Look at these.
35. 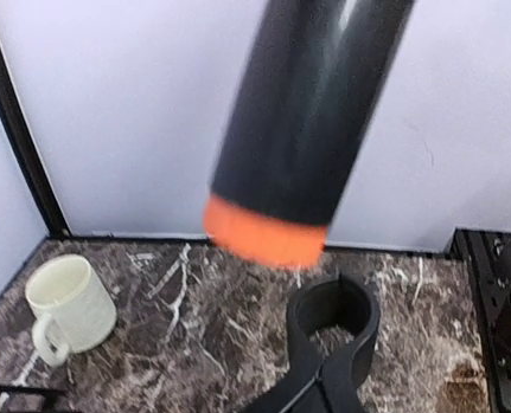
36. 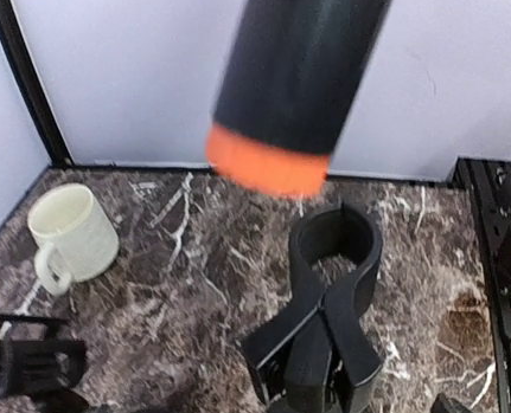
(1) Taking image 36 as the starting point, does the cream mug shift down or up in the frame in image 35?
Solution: down
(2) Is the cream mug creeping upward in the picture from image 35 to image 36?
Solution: yes
